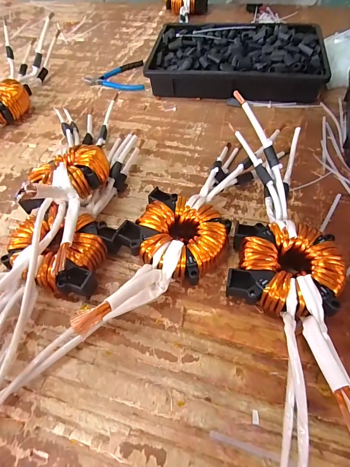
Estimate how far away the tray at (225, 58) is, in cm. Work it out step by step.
Edge pixels: (143, 66), (331, 73)
Actual span ≈ 43.2 cm
Span in the image = √((331 − 143)² + (73 − 66)²) = 188 px
Focal length ≈ 290 px
Depth = focal length × actual span / span in the image = 290 × 43.2 / 188 = 66.6 cm
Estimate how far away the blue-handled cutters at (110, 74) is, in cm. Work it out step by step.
Edge pixels: (84, 81), (143, 61)
Actual span ≈ 15.3 cm
Span in the image = √((143 − 84)² + (81 − 61)²) = 62 px
Depth = focal length × actual span / span in the image = 290 × 15.3 / 62 = 71.6 cm
